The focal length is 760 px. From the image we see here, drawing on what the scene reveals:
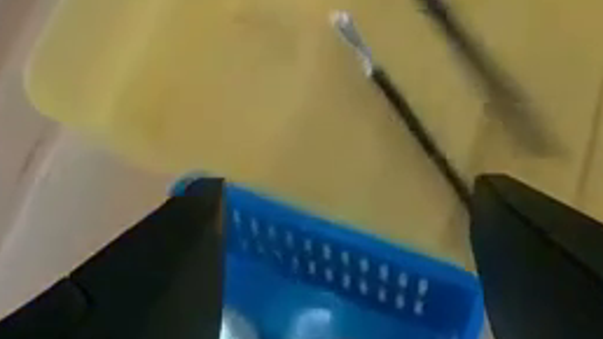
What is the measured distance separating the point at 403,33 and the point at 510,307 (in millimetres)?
250

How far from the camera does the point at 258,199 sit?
0.266 metres

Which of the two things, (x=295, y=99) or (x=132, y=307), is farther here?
(x=295, y=99)

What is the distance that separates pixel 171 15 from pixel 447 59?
0.429 ft

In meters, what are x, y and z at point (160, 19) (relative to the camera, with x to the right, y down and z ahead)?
(-0.067, -0.071, 0.356)

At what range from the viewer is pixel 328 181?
32.4cm

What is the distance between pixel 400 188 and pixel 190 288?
24.1cm

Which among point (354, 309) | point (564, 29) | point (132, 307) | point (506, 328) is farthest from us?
point (564, 29)

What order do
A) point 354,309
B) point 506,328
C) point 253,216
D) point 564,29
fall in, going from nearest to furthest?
point 506,328 < point 253,216 < point 354,309 < point 564,29

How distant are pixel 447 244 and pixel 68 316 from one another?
10.02 inches

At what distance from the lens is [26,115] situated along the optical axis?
352mm

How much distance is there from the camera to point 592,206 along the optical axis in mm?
307

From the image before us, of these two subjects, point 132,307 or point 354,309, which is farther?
point 354,309

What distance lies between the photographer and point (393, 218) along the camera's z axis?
0.315 meters

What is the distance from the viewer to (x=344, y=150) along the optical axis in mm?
327

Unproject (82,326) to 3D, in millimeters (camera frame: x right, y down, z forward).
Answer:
(-19, 13, 66)

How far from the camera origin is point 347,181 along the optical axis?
32.3 cm

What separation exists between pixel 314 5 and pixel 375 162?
82 mm

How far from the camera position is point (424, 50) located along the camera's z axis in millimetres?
336

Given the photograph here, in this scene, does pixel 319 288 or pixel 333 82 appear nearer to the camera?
pixel 319 288

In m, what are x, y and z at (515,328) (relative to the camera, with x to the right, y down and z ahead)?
(0.028, 0.021, 0.103)

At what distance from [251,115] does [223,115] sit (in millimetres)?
13

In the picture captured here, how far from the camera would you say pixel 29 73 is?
279 mm
